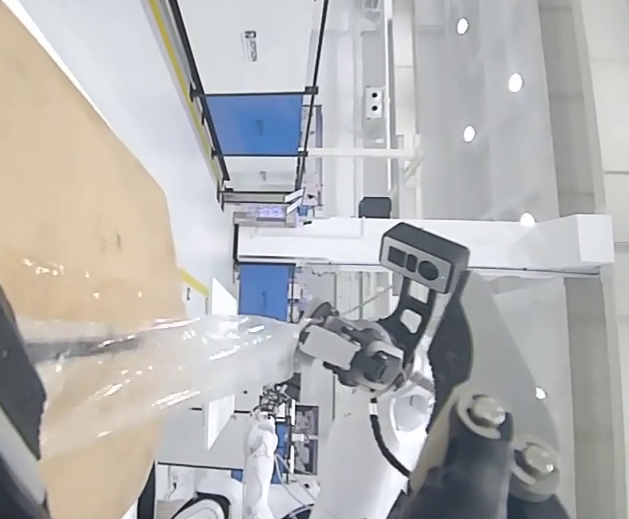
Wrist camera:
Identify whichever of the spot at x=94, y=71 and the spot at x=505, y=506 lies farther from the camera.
Farther: the spot at x=94, y=71
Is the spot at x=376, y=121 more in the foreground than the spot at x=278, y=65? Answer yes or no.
no
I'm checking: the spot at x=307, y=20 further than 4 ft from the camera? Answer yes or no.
yes
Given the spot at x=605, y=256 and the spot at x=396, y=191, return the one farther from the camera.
The spot at x=396, y=191, by depth.
